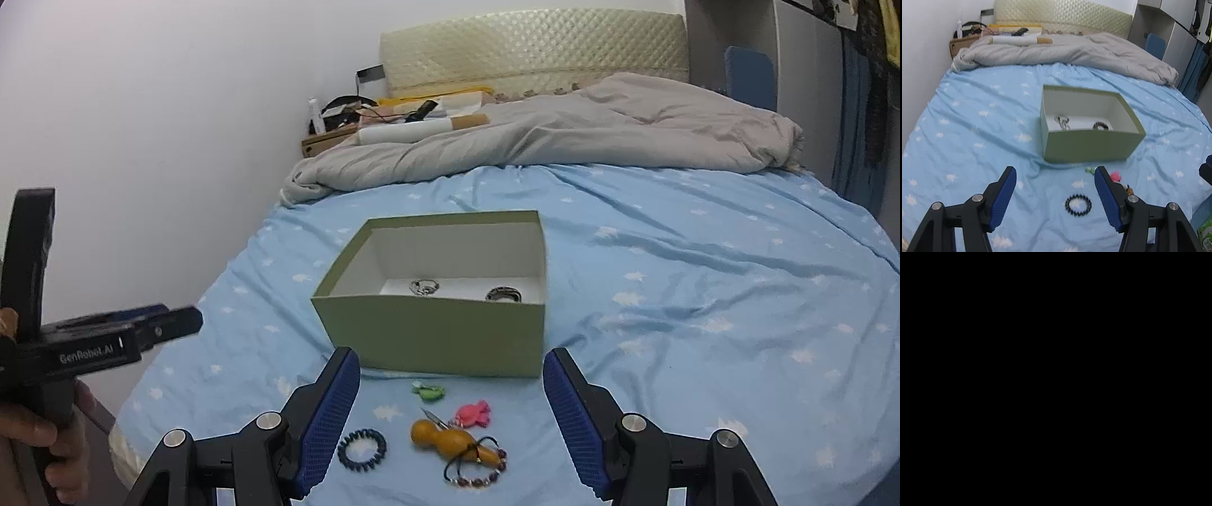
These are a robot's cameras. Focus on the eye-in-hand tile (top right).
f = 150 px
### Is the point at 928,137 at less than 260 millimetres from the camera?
no

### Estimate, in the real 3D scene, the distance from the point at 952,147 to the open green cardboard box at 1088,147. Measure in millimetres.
It's about 349 millimetres.

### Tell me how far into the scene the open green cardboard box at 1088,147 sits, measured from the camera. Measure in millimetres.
I'd estimate 322 millimetres.

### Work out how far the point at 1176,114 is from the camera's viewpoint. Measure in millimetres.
The point at 1176,114 sits about 636 millimetres away.

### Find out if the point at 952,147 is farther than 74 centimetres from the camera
no

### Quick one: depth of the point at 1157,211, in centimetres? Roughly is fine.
Maybe 6 centimetres.

